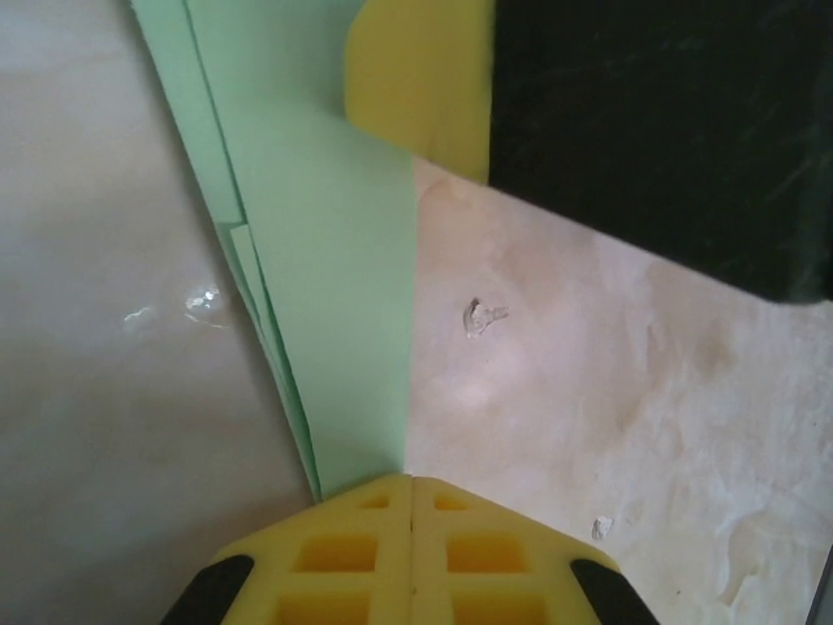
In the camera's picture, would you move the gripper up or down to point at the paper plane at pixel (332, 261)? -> up
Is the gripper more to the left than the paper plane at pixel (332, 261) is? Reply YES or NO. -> NO
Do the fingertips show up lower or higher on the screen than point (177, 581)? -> higher
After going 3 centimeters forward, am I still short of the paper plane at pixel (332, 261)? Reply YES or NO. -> NO
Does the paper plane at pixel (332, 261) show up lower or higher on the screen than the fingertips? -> higher
